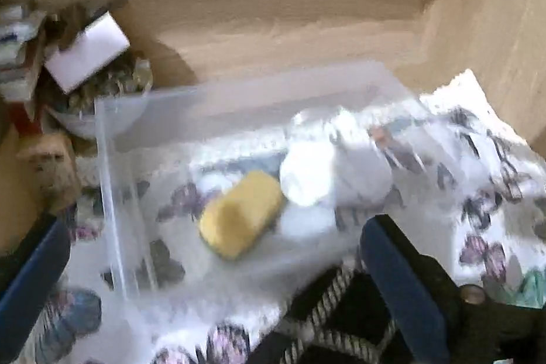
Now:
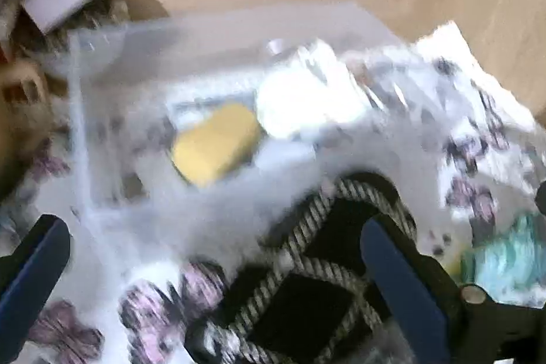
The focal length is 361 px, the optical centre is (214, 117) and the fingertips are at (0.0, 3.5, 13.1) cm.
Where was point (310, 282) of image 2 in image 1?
[329, 354]
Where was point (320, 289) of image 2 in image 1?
[339, 359]
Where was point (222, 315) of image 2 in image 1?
out of view
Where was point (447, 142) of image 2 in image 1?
[463, 199]
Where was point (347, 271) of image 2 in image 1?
[365, 342]
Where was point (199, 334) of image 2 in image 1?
out of view
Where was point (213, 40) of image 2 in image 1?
[237, 104]
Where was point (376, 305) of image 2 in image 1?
out of view
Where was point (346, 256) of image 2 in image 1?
[364, 328]
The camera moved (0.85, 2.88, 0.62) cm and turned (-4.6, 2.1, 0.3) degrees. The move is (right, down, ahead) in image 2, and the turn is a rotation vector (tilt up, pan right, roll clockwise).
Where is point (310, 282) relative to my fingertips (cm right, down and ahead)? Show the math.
In image 1: (329, 354)
Lens distortion: too large to triangulate
Estimated depth ≈ 14.8 cm
Right of the camera ≈ 4.4 cm
Down from the camera ≈ 7.5 cm
Offset = (right, down, depth) - fingertips = (4.4, 7.5, 14.8) - (0.0, 3.5, 13.1) = (4.4, 4.0, 1.7) cm
Between the fingers? no
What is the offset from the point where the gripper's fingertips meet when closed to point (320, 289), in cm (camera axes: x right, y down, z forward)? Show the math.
In image 1: (339, 359)
Lens distortion: too large to triangulate
Estimated depth ≈ 14.4 cm
Right of the camera ≈ 4.8 cm
Down from the camera ≈ 7.8 cm
Offset = (right, down, depth) - fingertips = (4.8, 7.8, 14.4) - (0.0, 3.5, 13.1) = (4.8, 4.3, 1.3) cm
Between the fingers? no
